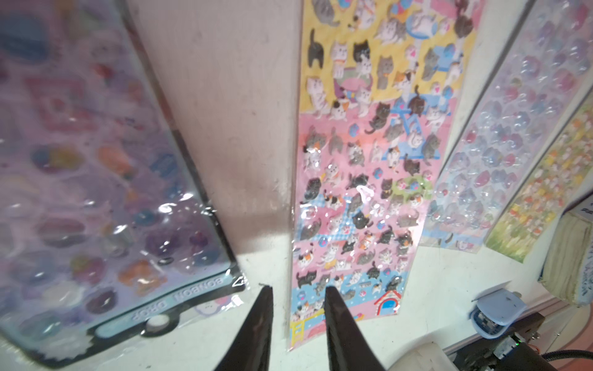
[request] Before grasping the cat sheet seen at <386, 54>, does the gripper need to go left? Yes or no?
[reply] no
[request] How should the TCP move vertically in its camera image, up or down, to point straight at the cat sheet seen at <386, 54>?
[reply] up
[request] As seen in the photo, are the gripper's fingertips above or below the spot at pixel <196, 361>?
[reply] above
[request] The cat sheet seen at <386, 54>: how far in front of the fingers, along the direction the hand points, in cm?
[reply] 5.0 centimetres
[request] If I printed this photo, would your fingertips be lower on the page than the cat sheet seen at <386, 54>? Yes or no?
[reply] yes
